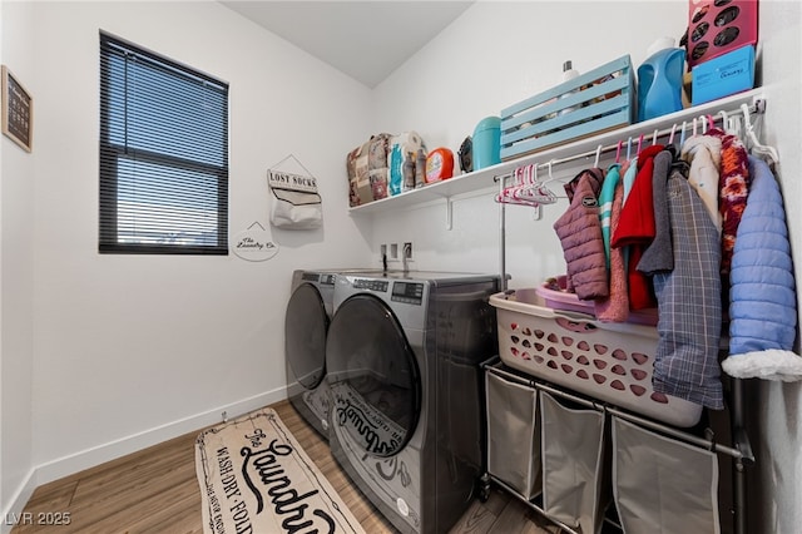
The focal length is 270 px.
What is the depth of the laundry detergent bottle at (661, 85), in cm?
92.1
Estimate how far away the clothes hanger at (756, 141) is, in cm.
67.8
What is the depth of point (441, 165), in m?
1.66
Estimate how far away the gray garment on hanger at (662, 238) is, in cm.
63.1
